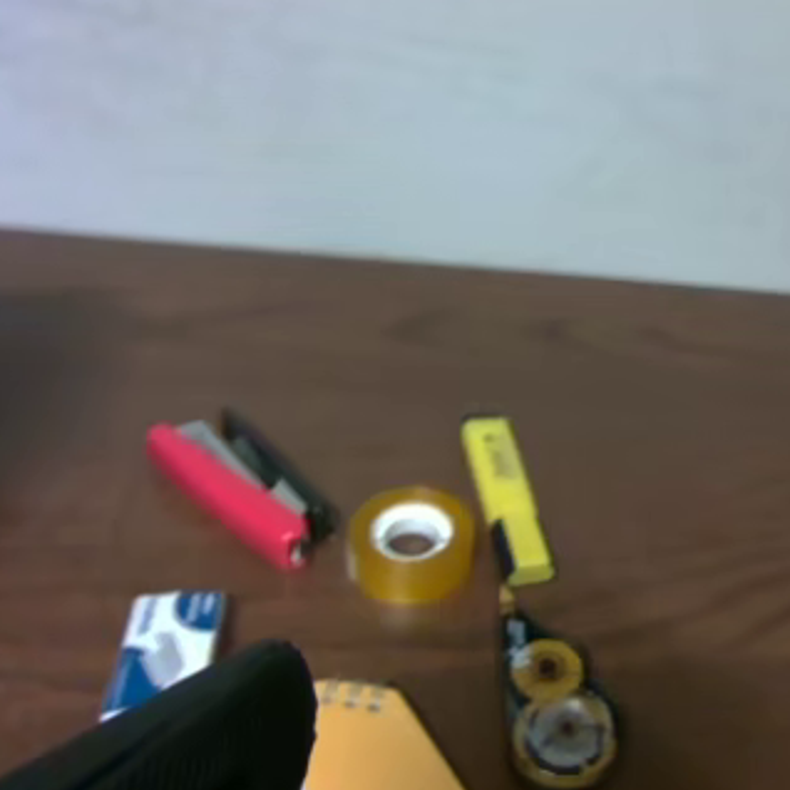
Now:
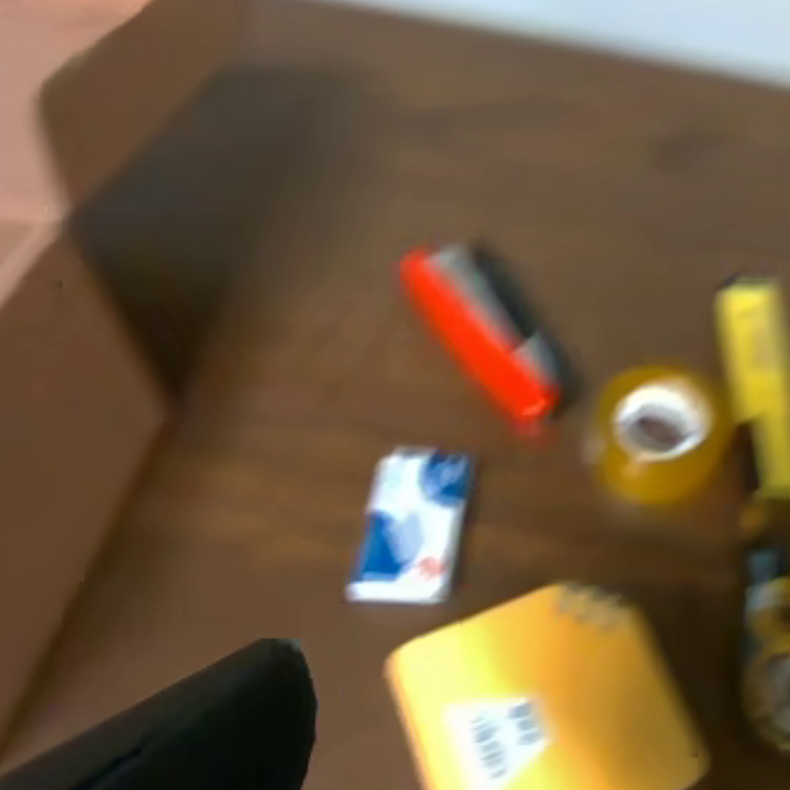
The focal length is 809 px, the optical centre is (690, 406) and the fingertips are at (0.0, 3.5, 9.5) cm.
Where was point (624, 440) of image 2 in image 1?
[381, 553]
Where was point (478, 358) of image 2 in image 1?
[228, 505]
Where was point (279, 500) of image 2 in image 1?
[18, 662]
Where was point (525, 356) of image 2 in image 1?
[275, 497]
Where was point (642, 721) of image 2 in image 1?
[411, 786]
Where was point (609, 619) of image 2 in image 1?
[374, 702]
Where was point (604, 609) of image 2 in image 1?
[368, 694]
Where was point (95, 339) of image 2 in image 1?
out of view
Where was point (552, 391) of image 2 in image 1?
[304, 519]
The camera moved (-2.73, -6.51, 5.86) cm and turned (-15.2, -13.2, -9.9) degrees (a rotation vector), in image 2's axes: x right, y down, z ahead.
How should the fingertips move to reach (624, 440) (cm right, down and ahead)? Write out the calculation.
Same point in image 1: (381, 553)
Lens distortion: small
Without the rotation = (381, 553) rotated by (15.2, 13.2, 9.9) degrees = (581, 298)
Disparity in y = 298 − 440 = -142 px
Pixels from centre = 298 − 406 = -108 px
Depth = (focal length × move down − pixels from centre × move ahead) ÷ disparity = (809 × (-6.51) − (-108) × 5.86) ÷ (-142) = (-5266.59 − (-632.88)) ÷ (-142) = -4633.71 ÷ (-142) = 32.6 cm
Right of the camera = (x − centre x) × depth ÷ focal length = (624 − 690) × 32.6 ÷ 809 = -2.7 cm
Down from the camera = (y − centre y) × depth ÷ focal length = (440 − 406) × 32.6 ÷ 809 = 1.4 cm
From the fingertips = (right, down, depth) − fingertips = (-2.7, 1.4, 32.6) − (0.0, 3.5, 9.5) = (-2.7, -2.1, 23.1) cm
Between the fingers? no
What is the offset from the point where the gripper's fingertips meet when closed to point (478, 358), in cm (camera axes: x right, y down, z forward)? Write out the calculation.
Same point in image 1: (228, 505)
Lens distortion: small
Without the rotation = (228, 505) rotated by (15.2, 13.2, 9.9) degrees = (454, 231)
Disparity in y = 231 − 358 = -127 px
Pixels from centre = 231 − 406 = -175 px
Depth = (focal length × move down − pixels from centre × move ahead) ÷ disparity = (809 × (-6.51) − (-175) × 5.86) ÷ (-127) = (-5266.59 − (-1025.5)) ÷ (-127) = -4241.09 ÷ (-127) = 33.4 cm
Right of the camera = (x − centre x) × depth ÷ focal length = (478 − 690) × 33.4 ÷ 809 = -8.8 cm
Down from the camera = (y − centre y) × depth ÷ focal length = (358 − 406) × 33.4 ÷ 809 = -2.0 cm
From the fingertips = (right, down, depth) − fingertips = (-8.8, -2.0, 33.4) − (0.0, 3.5, 9.5) = (-8.8, -5.5, 23.9) cm
Between the fingers? no
